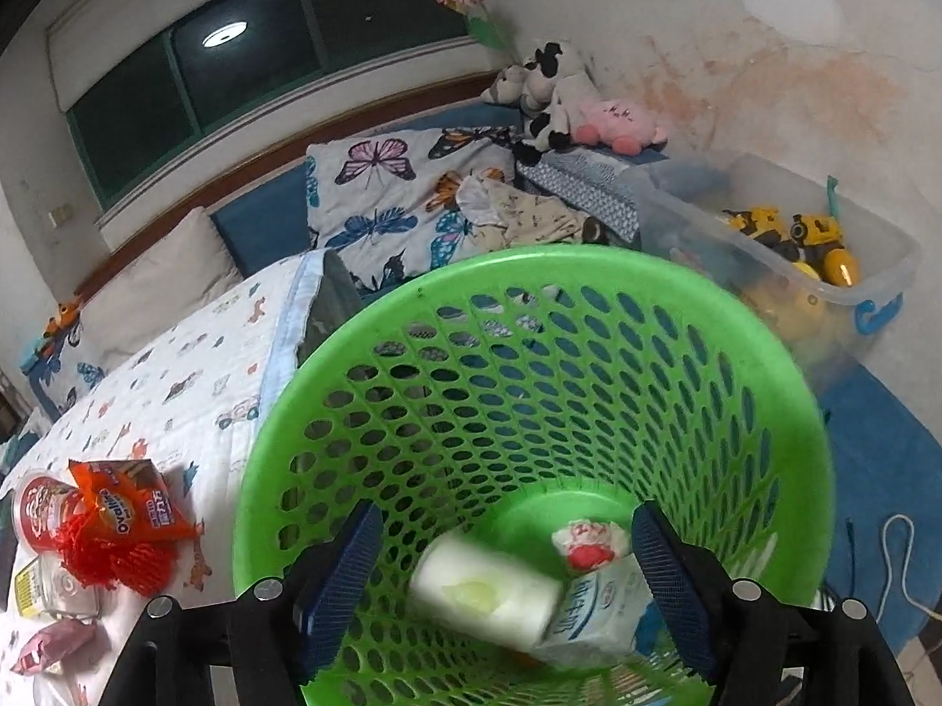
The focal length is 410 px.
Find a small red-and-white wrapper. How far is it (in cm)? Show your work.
Position in the image: (588, 541)
Endpoints: (561, 556), (622, 528)
Span in pixels = √((622 - 561)² + (556 - 528)²) = 67 px
Real span ≈ 6.0 cm
Depth = focal length × real span / span in pixels = 410 × 6.0 / 67 = 36.7 cm
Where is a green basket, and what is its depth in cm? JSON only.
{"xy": [384, 395], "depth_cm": 26.5}
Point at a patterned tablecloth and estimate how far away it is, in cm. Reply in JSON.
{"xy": [191, 381], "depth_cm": 32.3}
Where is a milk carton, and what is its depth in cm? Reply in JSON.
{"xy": [596, 611], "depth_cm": 23.0}
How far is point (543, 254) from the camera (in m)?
0.232
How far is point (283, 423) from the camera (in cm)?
20.4
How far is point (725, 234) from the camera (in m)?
0.415
